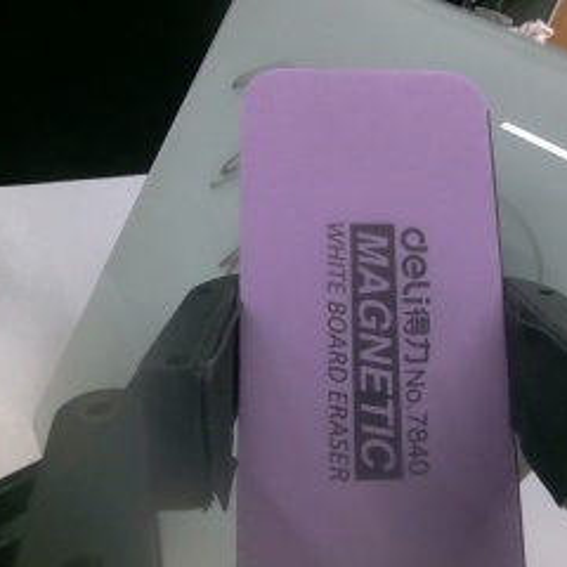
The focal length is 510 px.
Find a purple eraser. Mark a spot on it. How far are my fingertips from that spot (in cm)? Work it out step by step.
Where the fingertips would meet: at (363, 322), depth ≈ 11.2 cm
Purple eraser: at (376, 483), depth ≈ 8.8 cm
Ahead = object depth - fingertip depth = 8.8 - 11.2 = -2.4 cm
Right of the fingertips ≈ 0.0 cm
Down from the fingertips ≈ 2.6 cm
Straight-line distance = sqrt(ahead^2 + right^2 + down^2) = sqrt((-2.4)^2 + 0.0^2 + 2.6^2) = 3.5 cm
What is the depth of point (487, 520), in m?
0.087
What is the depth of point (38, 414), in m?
0.309
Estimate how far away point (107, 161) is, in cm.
110.8
